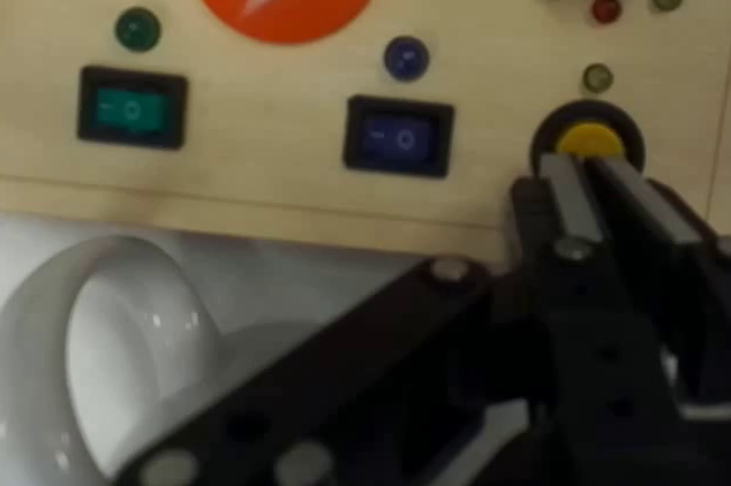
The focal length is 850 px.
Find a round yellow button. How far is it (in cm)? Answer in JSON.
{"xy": [589, 139], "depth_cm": 16.8}
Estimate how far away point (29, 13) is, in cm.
16.7
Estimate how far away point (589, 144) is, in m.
0.168
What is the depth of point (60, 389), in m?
0.130
